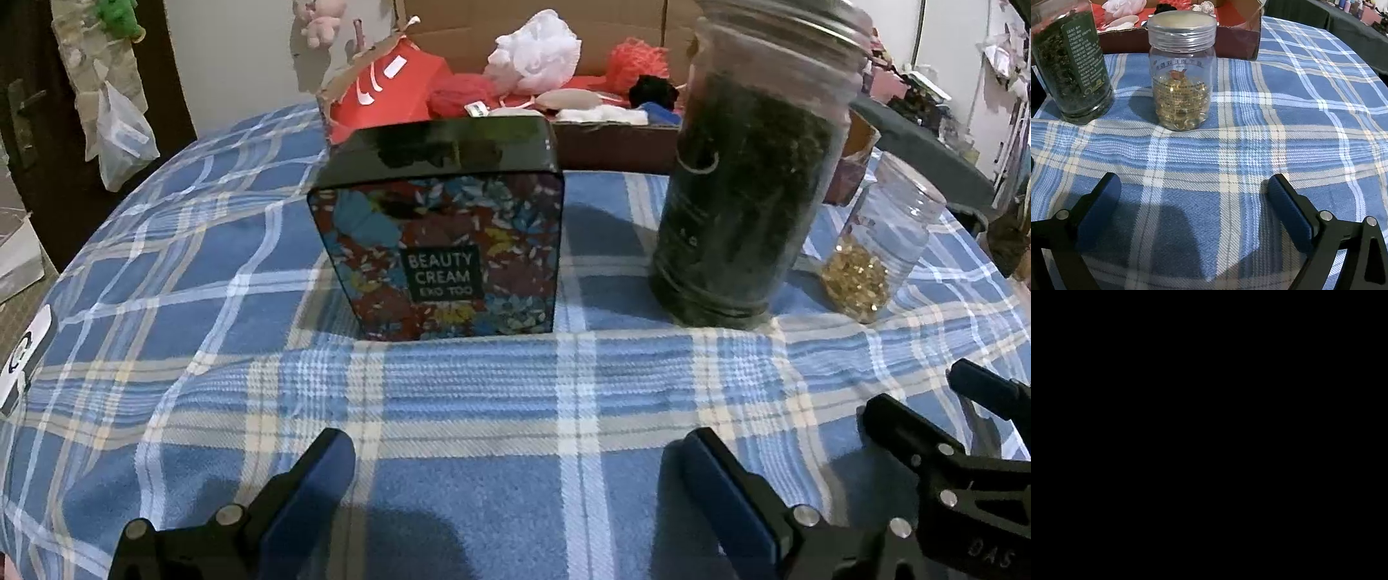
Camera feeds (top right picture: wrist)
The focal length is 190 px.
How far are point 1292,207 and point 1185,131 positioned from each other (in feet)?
0.295

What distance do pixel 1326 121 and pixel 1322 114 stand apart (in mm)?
10

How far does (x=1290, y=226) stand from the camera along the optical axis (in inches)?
3.21

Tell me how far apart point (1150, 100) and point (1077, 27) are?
0.289 ft

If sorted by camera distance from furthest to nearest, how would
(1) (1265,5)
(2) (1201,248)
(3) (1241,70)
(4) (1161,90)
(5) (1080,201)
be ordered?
(1) (1265,5)
(3) (1241,70)
(4) (1161,90)
(2) (1201,248)
(5) (1080,201)

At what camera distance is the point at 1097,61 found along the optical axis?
11.2cm

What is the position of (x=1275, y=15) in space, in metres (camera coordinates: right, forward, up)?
(0.429, 0.903, 0.772)

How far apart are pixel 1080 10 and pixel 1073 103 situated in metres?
0.073

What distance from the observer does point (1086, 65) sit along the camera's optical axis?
0.103 meters

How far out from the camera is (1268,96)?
0.166m

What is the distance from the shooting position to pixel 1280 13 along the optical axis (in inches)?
32.54

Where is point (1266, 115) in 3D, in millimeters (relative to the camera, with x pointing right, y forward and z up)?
(47, 150, 24)

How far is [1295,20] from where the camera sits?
0.700 meters

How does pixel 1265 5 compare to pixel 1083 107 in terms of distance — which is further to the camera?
pixel 1265 5

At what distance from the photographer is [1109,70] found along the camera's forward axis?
17.3 centimetres

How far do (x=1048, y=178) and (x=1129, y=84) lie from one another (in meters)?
0.117

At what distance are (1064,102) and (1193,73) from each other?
0.106 m

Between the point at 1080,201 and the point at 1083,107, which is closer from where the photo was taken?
the point at 1080,201

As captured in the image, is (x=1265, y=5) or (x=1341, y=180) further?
(x=1265, y=5)

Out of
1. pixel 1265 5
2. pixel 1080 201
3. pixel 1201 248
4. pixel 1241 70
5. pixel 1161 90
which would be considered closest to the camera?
pixel 1080 201

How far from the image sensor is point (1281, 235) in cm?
9.7

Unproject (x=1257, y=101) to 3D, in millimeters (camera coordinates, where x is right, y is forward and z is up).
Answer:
(44, 161, 39)

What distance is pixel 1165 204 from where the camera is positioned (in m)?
0.105
